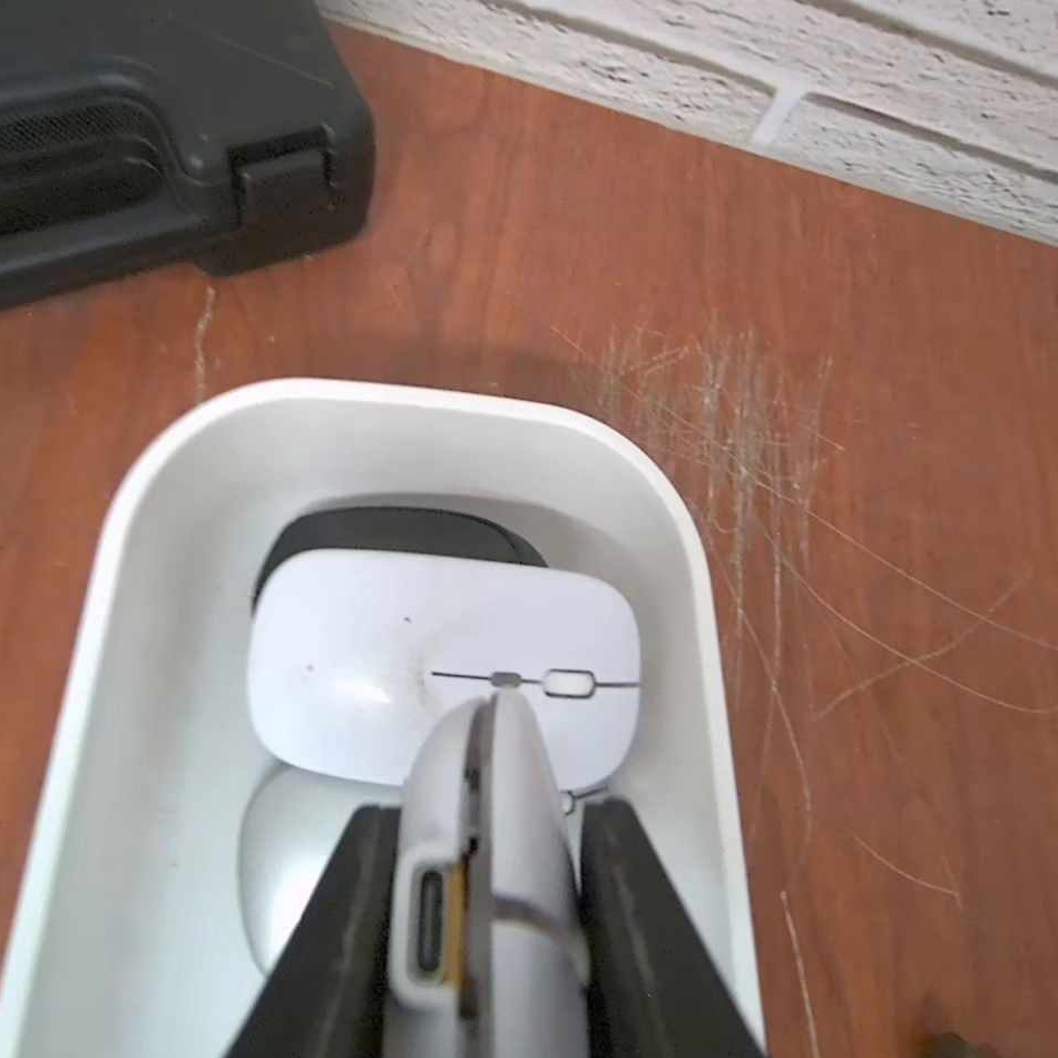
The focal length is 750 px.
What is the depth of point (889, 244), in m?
0.40
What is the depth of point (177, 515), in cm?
21.1
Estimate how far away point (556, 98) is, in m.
0.39
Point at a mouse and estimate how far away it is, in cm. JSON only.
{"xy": [388, 638], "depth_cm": 20.3}
